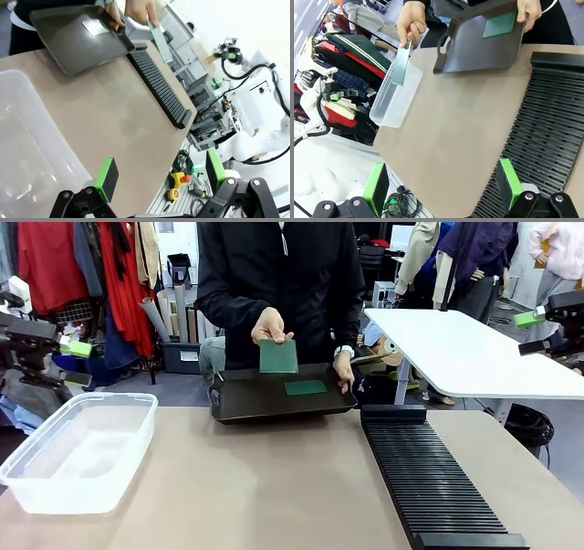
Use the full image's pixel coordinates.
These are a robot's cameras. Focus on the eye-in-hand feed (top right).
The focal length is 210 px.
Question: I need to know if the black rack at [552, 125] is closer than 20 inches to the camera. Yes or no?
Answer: Yes.

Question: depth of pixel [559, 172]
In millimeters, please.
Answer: 354 millimeters.

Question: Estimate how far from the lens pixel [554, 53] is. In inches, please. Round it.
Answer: 17 inches.

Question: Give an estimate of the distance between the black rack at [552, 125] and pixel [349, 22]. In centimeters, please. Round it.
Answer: 340 centimeters.

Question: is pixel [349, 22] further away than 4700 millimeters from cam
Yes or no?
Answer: No.

